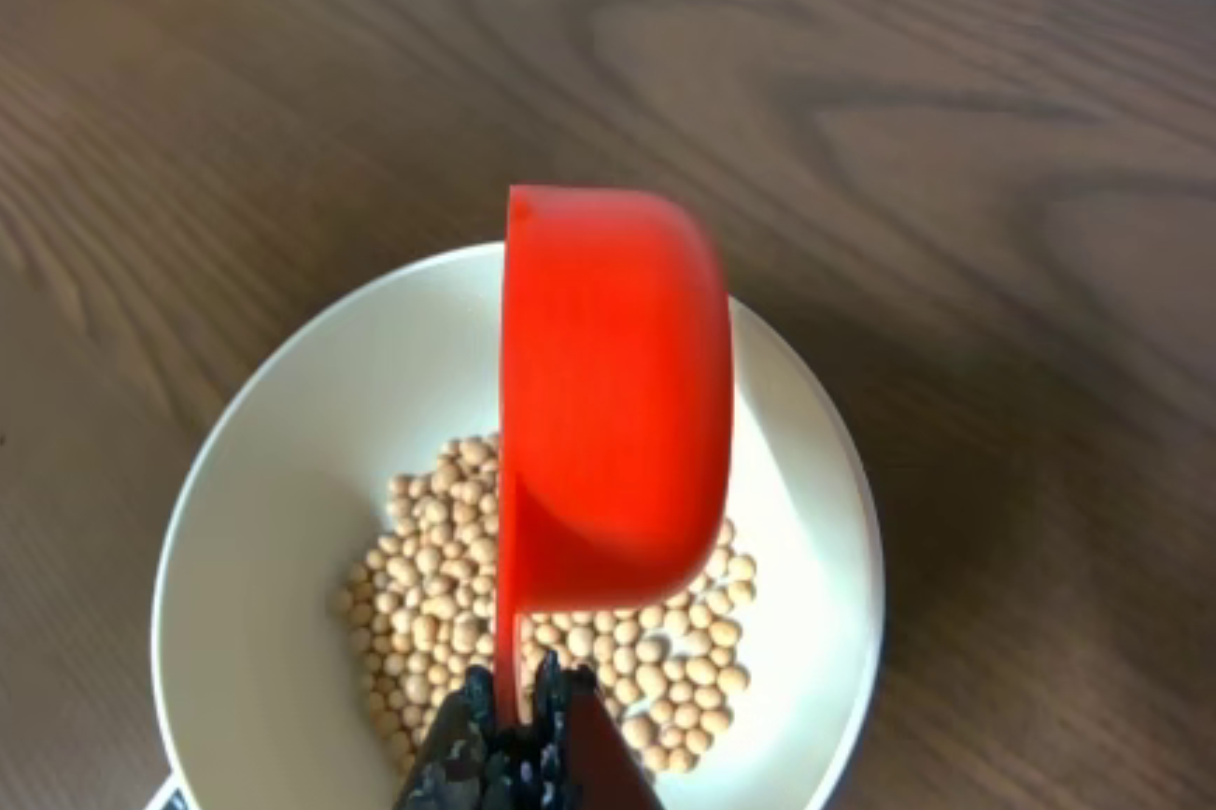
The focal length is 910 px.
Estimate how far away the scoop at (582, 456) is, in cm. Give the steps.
True size ≈ 2.5 cm
Endpoints: (504, 455), (728, 459)
Size in the image = √((728 − 504)² + (459 − 455)²) = 224 px
Distance from the camera = focal length × true size ÷ size in the image = 910 × 2.5 ÷ 224 = 10.2 cm
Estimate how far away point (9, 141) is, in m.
0.485
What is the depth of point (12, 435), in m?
0.400
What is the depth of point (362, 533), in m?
0.275
